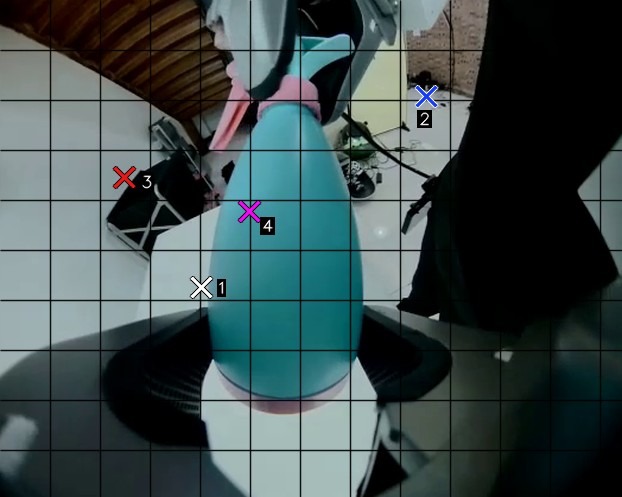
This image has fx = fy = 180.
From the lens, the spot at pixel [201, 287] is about 15.0 inches away.
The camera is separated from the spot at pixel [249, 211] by 1.7 inches.
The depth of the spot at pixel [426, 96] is 95.0 inches.
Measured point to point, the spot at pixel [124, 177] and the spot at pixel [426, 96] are 183.8 inches apart.
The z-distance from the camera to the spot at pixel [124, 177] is 36.4 inches.
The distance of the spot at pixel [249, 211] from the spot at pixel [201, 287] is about 17.0 inches.
